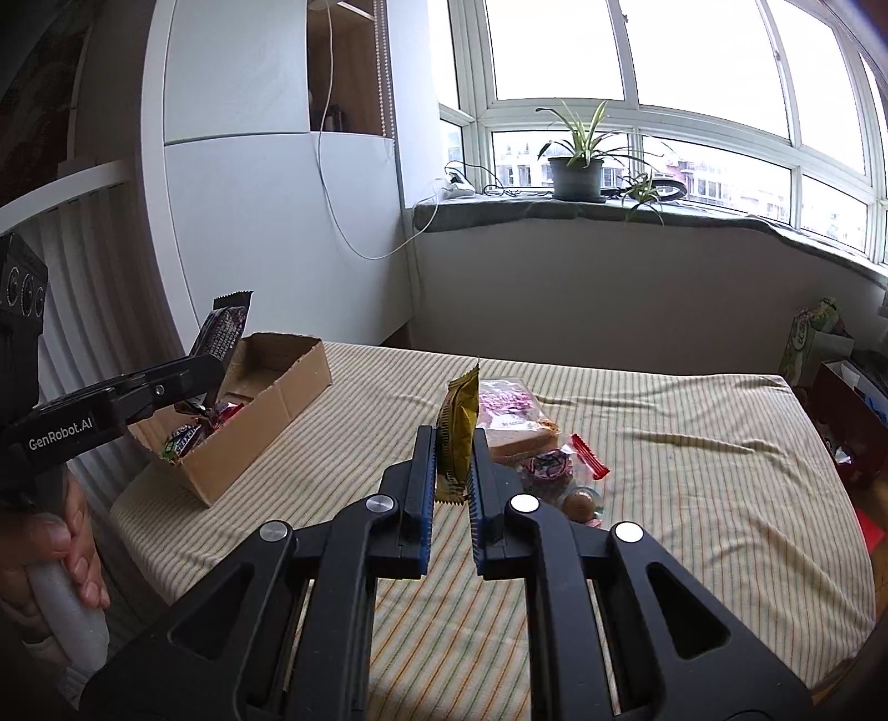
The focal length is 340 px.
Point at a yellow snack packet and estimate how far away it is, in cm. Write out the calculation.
Position in the image: (457, 437)
Edges: (437, 430), (472, 435)
Span in the image = √((472 - 437)² + (435 - 430)²) = 35 px
Real span ≈ 1.1 cm
Distance = focal length · real span / span in the image = 340 · 1.1 / 35 = 10.7 cm
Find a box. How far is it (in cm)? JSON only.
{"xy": [277, 400], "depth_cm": 34.0}
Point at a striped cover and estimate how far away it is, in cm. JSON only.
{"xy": [693, 472], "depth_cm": 24.1}
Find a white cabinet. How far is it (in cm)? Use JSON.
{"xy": [266, 233], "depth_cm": 48.6}
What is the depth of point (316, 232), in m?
0.594
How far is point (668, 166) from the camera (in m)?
1.091
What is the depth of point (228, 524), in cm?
23.1
